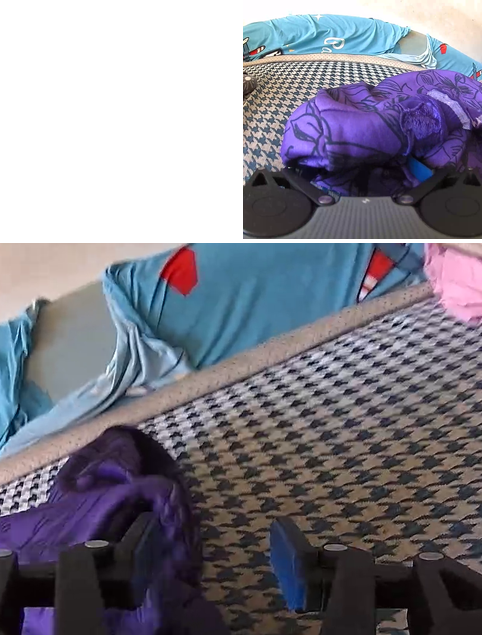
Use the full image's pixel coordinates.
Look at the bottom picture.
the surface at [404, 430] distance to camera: 0.357 meters
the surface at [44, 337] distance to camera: 0.504 meters
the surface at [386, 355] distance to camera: 0.458 meters
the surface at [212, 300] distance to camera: 0.540 meters
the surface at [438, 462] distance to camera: 0.314 meters
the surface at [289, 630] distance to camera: 0.244 meters
